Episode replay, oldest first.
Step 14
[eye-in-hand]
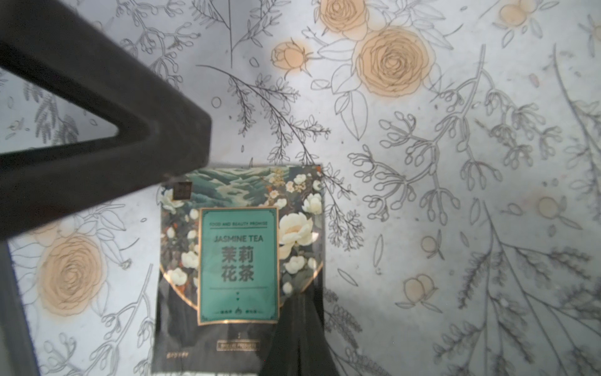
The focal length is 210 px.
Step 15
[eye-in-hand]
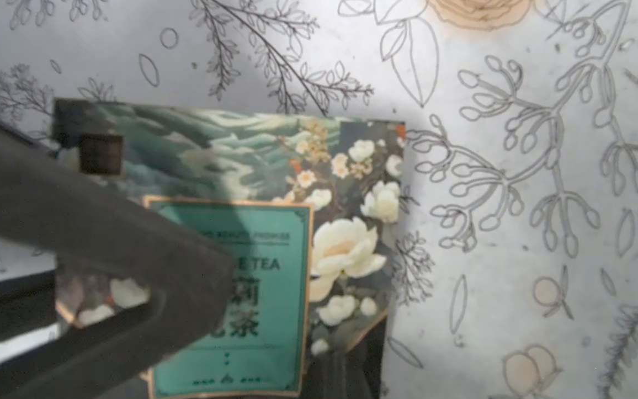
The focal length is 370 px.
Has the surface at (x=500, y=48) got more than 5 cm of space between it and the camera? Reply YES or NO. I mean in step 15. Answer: YES
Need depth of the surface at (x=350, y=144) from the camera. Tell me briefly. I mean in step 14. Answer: Depth: 10.9 cm.
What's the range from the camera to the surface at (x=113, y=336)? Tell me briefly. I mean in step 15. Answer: Maybe 6.9 cm.
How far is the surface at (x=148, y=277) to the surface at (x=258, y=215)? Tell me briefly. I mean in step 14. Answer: roughly 6.5 cm
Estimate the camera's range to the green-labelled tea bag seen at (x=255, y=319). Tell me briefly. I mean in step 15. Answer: Estimated at 9.6 cm.
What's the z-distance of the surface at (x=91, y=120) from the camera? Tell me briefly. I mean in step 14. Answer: Approximately 12.7 cm.
